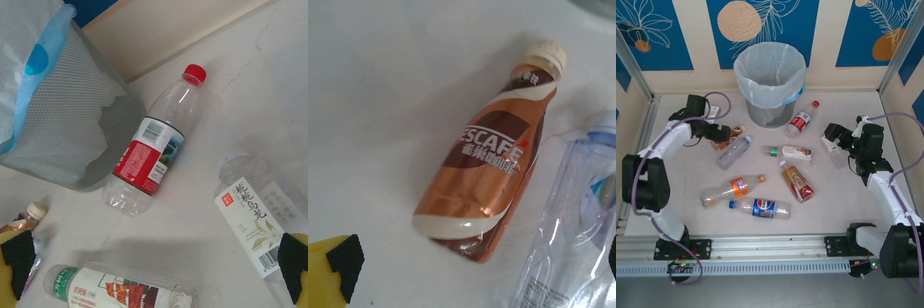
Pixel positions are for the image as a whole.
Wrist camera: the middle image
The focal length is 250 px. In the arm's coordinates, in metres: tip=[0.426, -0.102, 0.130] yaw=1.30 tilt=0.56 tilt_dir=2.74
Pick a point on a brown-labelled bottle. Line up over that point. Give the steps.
Brown-labelled bottle: at (490, 180)
Spot straight below the gripper: (477, 225)
Error right in the picture: about 0.007 m
Error up in the picture: about 0.026 m
Picture right, in the arm's axes = (cos(yaw), sin(yaw)) = (cos(1.30), sin(1.30)) = (0.267, 0.964)
Picture up, in the arm's axes = (-sin(yaw), cos(yaw)) = (-0.964, 0.267)
Move = error right * picture right + error up * picture up = 0.007 * (0.267, 0.964) + 0.026 * (-0.964, 0.267) = (-0.023, 0.014) m
Goal = tip + move = (0.426, -0.102) + (-0.023, 0.014) = (0.403, -0.088) m
Length of the move = sqrt((-0.023)^2 + 0.014^2) = 0.027 m
Lined up before the move (within 0.02 m)? 0.027 >= 0.02, so no
